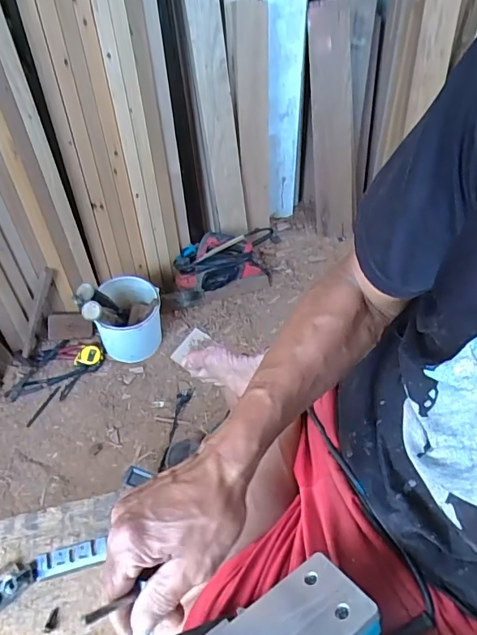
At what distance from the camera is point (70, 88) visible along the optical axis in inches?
40.38

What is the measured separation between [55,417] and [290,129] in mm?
1192

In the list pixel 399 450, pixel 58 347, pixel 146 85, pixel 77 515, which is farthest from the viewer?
pixel 58 347

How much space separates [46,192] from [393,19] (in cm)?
137.7

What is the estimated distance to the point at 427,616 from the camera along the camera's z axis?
1.364ft

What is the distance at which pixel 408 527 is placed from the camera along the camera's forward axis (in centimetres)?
41.4

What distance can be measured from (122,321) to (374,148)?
118.4cm

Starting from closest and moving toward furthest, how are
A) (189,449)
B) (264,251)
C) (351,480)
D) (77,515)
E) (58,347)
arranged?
(351,480) < (77,515) < (189,449) < (58,347) < (264,251)

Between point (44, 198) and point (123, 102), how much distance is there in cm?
30.1

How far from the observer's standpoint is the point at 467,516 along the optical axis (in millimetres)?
365

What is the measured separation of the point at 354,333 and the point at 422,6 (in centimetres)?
158.7

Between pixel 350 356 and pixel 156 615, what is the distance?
24.9 centimetres

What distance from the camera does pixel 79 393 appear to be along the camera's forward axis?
4.272 feet

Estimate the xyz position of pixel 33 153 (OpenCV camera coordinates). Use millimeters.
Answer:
(-467, -375, 1073)

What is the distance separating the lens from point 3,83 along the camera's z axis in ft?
3.074

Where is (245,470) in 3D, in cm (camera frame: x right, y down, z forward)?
(0.5, 11.1, 34.0)

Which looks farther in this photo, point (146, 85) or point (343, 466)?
point (146, 85)

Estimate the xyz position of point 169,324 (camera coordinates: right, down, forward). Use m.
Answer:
(-0.208, 0.021, 1.409)

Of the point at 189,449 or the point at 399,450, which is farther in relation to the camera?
the point at 189,449

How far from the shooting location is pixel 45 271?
4.173 ft

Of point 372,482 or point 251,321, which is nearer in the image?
point 372,482

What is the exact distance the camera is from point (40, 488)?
45.69 inches

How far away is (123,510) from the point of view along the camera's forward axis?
13.19 inches
